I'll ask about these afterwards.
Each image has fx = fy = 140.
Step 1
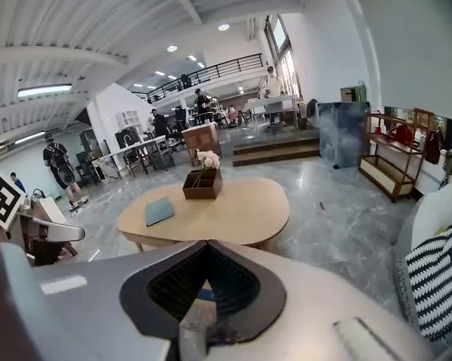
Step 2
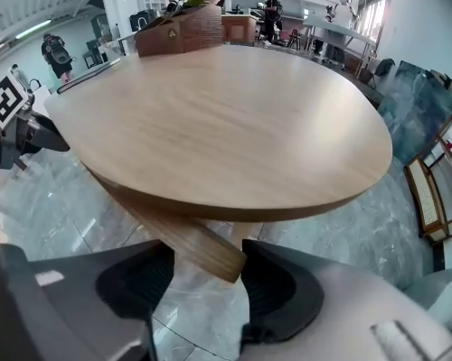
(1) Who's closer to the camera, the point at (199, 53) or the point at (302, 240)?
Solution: The point at (199, 53).
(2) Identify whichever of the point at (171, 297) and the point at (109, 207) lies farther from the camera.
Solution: The point at (109, 207).
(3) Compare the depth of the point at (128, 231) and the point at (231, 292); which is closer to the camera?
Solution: The point at (231, 292).
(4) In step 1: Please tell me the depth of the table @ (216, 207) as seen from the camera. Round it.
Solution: 0.6 meters.
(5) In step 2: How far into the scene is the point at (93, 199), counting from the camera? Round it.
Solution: 0.5 meters.
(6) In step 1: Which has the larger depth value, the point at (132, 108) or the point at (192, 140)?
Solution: The point at (132, 108).
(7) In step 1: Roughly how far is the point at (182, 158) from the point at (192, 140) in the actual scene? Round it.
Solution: 0.9 meters.
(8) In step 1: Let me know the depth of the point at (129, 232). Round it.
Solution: 0.6 meters.
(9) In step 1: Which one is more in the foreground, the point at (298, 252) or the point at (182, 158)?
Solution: The point at (298, 252).
